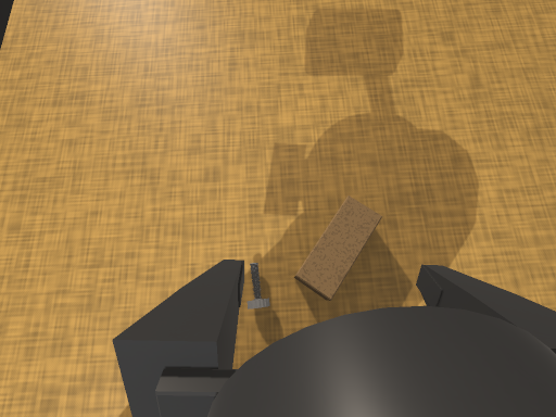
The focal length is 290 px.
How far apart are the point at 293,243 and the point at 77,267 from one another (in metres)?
0.153

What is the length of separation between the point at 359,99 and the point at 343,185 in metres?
0.077

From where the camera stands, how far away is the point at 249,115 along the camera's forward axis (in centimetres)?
23.8

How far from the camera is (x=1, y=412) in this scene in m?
0.181

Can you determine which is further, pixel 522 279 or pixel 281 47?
pixel 281 47

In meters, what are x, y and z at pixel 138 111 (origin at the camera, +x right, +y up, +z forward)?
(-0.115, 0.080, 0.241)

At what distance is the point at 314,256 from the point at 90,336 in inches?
6.13

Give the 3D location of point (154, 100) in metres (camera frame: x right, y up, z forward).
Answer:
(-0.103, 0.090, 0.244)

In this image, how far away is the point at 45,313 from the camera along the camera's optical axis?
7.75 inches

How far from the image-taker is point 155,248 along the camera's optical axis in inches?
8.19

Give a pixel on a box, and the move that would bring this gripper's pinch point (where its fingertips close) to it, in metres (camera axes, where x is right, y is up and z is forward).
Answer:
(338, 248), offset (0.016, 0.001, 0.066)

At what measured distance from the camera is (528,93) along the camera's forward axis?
23.9 centimetres

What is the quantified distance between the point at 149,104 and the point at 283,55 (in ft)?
0.400

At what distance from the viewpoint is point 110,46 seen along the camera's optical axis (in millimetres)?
261

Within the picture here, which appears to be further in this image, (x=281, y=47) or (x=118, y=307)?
(x=281, y=47)

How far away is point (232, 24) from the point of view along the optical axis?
265mm

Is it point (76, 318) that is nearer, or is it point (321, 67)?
point (76, 318)

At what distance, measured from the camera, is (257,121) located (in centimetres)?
23.6

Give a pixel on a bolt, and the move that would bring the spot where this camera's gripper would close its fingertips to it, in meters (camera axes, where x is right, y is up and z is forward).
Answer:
(256, 290), offset (-0.035, -0.028, 0.074)
